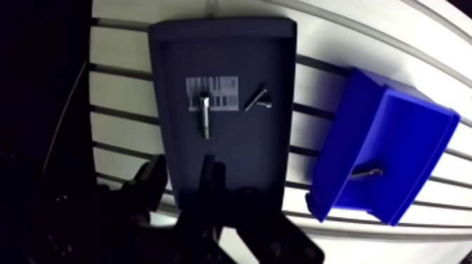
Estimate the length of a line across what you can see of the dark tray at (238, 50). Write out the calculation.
Actual size ≈ 12.6 cm
Opposite edges: (159, 111), (291, 114)
Apparent size = sqrt((291 - 159)^2 + (114 - 111)^2) = 132 px
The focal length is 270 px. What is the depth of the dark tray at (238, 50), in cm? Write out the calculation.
Distance from the camera = focal length * actual size / apparent size = 270 * 12.6 / 132 = 25.8 cm
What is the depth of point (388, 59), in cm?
23.9
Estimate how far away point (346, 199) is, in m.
0.303
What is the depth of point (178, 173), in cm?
30.1
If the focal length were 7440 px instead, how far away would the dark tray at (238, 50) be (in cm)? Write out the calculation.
Distance from the camera = focal length * actual size / apparent size = 7440 * 12.6 / 132 = 710.2 cm
